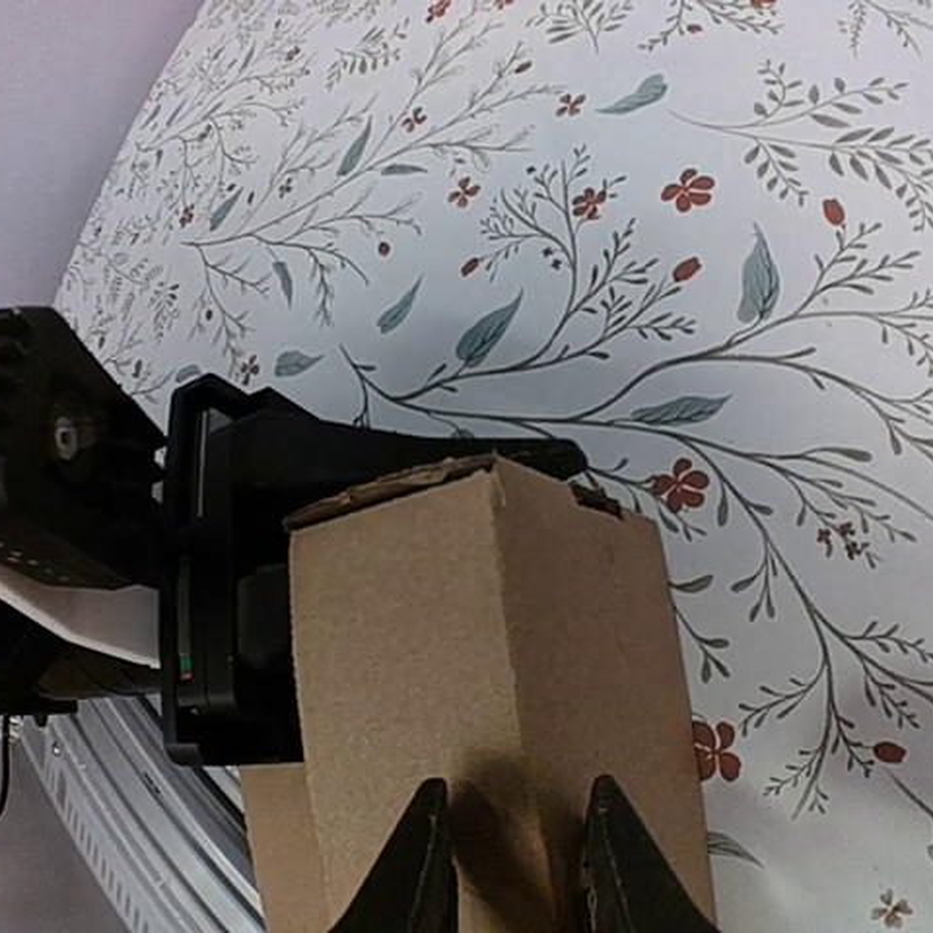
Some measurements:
The side offset from the fingertips to the box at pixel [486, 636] works out to 0.4 cm to the left.
The z-distance from the camera to the box is 9.8 cm.
For pointing at the box, the required shift in the wrist image is up.
